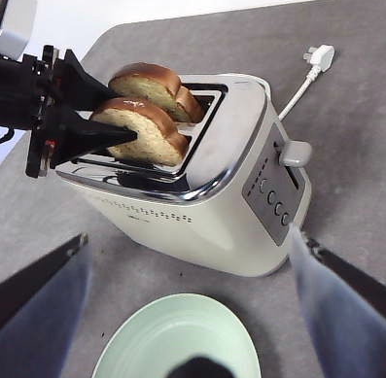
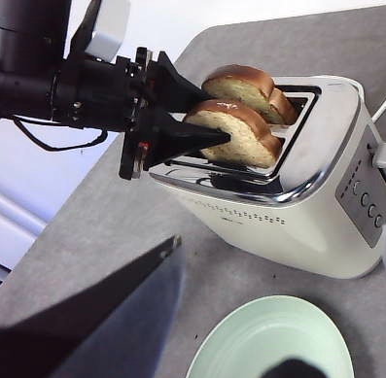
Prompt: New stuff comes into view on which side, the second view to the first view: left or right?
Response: right

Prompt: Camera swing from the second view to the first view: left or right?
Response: right

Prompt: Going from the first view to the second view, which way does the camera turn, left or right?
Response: left

